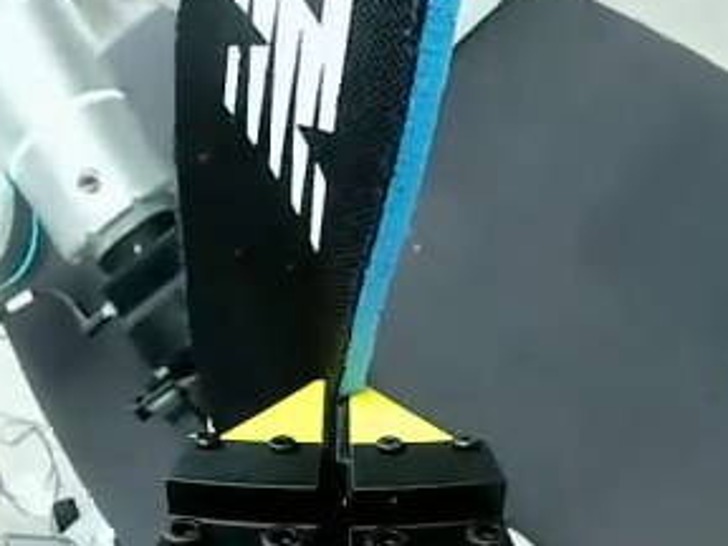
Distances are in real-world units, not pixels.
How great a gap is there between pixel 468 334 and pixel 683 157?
0.26 meters

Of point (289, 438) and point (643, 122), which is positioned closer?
point (289, 438)

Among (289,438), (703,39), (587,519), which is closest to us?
(289,438)

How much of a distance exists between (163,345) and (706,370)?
1.263ft

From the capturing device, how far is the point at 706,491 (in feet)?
1.03

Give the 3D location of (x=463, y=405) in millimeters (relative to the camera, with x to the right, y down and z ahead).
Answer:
(72, 97, 377)

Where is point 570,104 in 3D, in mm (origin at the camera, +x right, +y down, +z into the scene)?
(195, -152, 458)

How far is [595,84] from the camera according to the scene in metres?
0.46

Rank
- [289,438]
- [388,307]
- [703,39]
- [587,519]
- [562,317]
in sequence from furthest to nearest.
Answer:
1. [703,39]
2. [388,307]
3. [562,317]
4. [587,519]
5. [289,438]

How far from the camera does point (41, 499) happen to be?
3.808 ft

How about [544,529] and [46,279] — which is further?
[46,279]

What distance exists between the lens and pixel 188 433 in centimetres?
40.0

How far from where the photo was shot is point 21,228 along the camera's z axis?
0.34 meters

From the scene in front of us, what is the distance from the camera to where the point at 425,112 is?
81 mm

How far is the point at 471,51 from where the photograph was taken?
0.50m

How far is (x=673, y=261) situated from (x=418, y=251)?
0.21 m

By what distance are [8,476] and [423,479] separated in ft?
5.26

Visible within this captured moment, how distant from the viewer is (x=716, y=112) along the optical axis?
425 mm

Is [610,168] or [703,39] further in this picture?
[703,39]

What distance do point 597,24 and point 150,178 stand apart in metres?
0.47

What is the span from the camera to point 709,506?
0.31m

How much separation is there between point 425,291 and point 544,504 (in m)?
0.19

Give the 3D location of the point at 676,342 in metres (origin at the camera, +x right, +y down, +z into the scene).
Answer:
(0.239, 0.061, 0.360)
